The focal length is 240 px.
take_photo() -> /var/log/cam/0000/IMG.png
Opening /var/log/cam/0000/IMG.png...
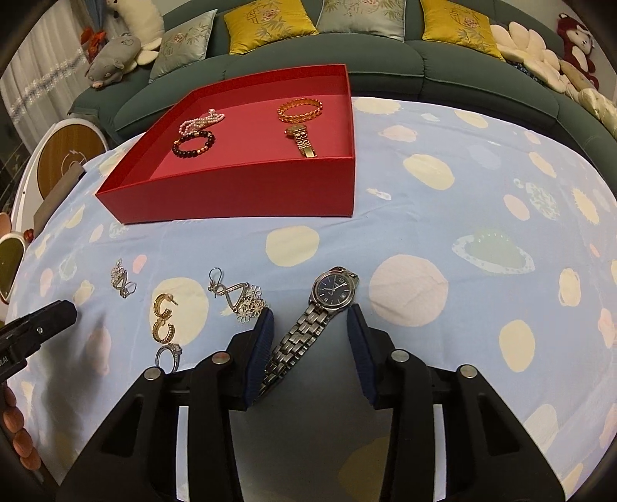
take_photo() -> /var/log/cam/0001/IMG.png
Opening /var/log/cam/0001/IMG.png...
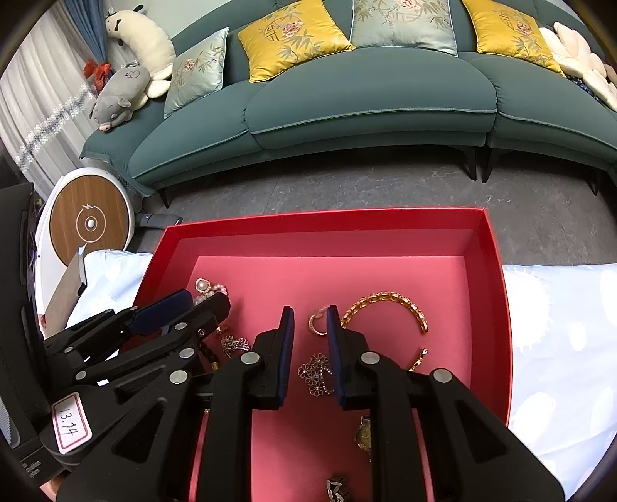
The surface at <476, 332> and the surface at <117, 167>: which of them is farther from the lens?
surface at <117, 167>
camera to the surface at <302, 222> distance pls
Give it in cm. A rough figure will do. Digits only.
16
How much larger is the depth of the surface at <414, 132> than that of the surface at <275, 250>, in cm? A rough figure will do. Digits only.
34
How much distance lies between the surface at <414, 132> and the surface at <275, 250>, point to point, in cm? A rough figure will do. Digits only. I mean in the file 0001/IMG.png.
55
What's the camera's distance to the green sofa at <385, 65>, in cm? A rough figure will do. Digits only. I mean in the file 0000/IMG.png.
57
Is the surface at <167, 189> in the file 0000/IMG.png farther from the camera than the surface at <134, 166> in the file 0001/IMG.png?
no
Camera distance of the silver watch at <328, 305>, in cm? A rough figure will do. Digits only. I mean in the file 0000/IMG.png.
12
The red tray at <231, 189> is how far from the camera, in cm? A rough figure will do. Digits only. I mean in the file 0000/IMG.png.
15
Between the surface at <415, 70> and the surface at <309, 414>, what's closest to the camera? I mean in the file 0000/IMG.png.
surface at <309, 414>
